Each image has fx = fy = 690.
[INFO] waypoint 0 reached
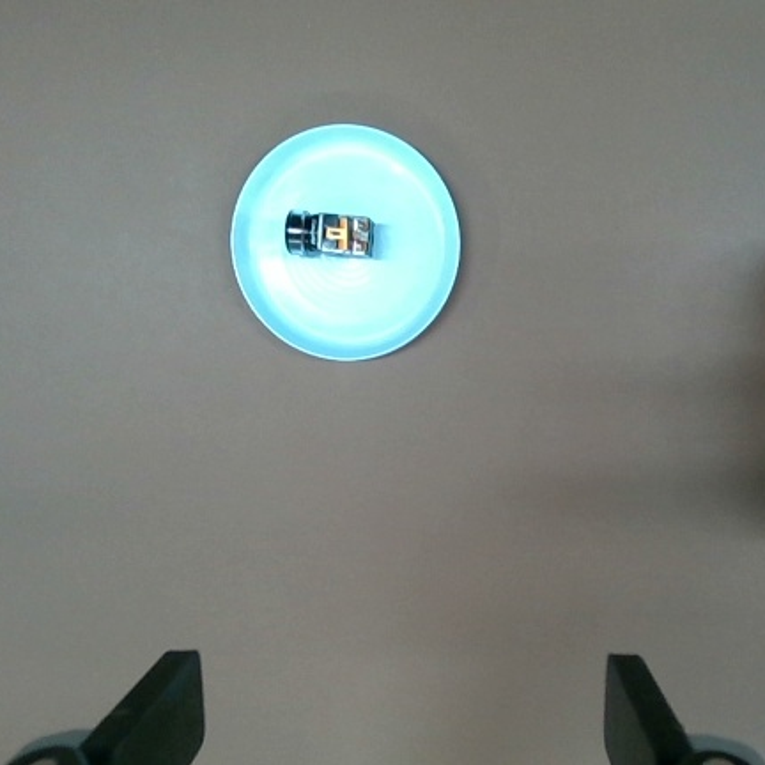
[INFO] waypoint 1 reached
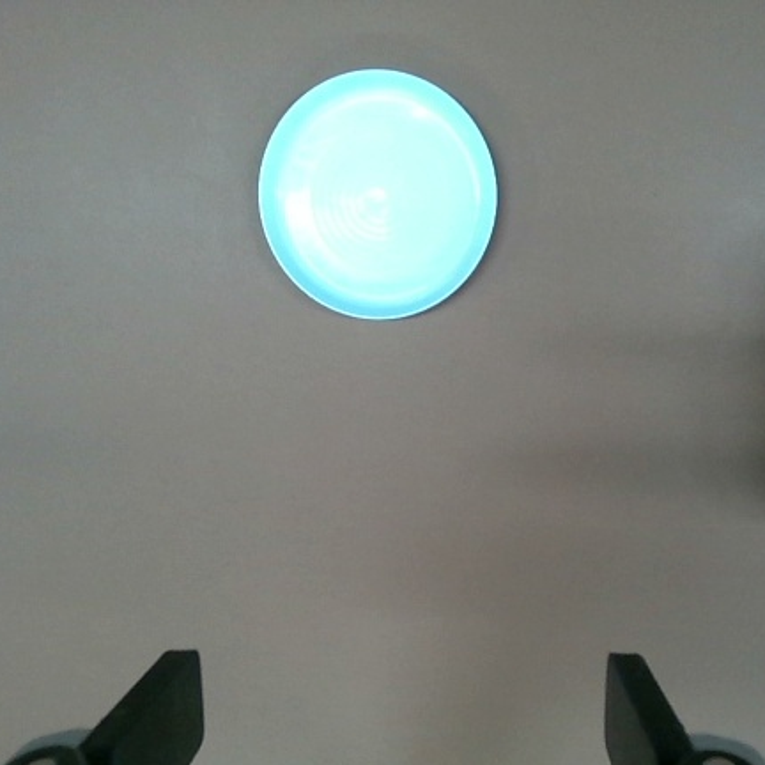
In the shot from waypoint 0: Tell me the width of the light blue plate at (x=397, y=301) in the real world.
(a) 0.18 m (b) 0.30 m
(a) 0.18 m
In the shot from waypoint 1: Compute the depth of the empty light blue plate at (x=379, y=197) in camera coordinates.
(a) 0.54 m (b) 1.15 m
(a) 0.54 m
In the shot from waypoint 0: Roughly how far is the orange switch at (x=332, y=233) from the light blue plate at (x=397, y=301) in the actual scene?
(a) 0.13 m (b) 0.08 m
(b) 0.08 m
